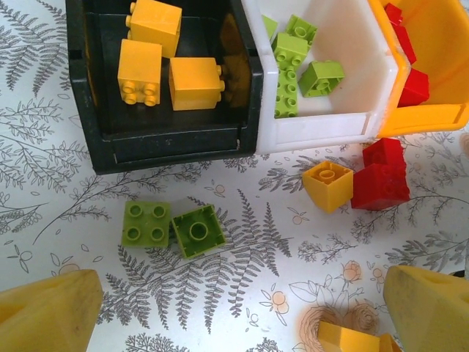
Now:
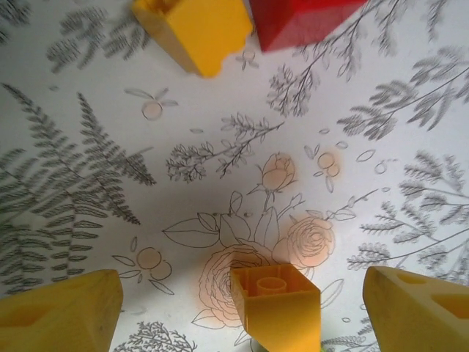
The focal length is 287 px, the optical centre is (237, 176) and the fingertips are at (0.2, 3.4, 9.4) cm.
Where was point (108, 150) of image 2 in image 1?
[273, 232]
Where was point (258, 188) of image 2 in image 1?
[340, 276]
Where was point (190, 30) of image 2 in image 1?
[332, 192]
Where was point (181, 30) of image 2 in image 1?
[329, 191]
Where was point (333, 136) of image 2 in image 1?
[382, 260]
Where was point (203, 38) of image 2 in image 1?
[335, 196]
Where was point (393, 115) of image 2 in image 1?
[414, 259]
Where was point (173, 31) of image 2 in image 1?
[326, 191]
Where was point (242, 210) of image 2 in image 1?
[331, 287]
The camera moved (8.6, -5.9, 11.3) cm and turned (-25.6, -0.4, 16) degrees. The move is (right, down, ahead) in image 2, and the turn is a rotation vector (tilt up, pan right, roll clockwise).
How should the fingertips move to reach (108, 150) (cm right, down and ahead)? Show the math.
Same point in image 1: (273, 232)
Lens distortion: small
Without the rotation = (273, 232) rotated by (25.6, 0.4, -16) degrees = (272, 90)
Parallax in x = 272 − 108 = 164 px
Pixels from centre = 272 − 237 = 35 px
Depth = (focal length × move right − pixels from centre × move ahead) ÷ parallax = (287 × 8.6 − 35 × 11.3) ÷ 164 = (2468.2 − 395.5) ÷ 164 = 2072.7 ÷ 164 = 12.6 cm
Right of the camera = (x − centre x) × depth ÷ focal length = (108 − 237) × 12.6 ÷ 287 = -5.7 cm
Down from the camera = (y − centre y) × depth ÷ focal length = (150 − 176) × 12.6 ÷ 287 = -1.1 cm
From the fingertips = (right, down, depth) − fingertips = (-5.7, -1.1, 12.6) − (0.2, 3.4, 9.4) = (-5.9, -4.5, 3.2) cm
Is that point where the fingertips would close? no
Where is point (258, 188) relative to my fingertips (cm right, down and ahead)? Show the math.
Same point in image 1: (340, 276)
Lens distortion: small
Without the rotation = (340, 276) rotated by (25.6, 0.4, -16) degrees = (344, 114)
Parallax in x = 344 − 258 = 86 px
Pixels from centre = 344 − 237 = 107 px
Depth = (focal length × move right − pixels from centre × move ahead) ÷ parallax = (287 × 8.6 − 107 × 11.3) ÷ 86 = (2468.2 − 1209.1) ÷ 86 = 1259.1 ÷ 86 = 14.6 cm
Right of the camera = (x − centre x) × depth ÷ focal length = (258 − 237) × 14.6 ÷ 287 = 1.1 cm
Down from the camera = (y − centre y) × depth ÷ focal length = (188 − 176) × 14.6 ÷ 287 = 0.6 cm
From the fingertips = (right, down, depth) − fingertips = (1.1, 0.6, 14.6) − (0.2, 3.4, 9.4) = (0.9, -2.8, 5.2) cm
Is that point where the fingertips would close? no
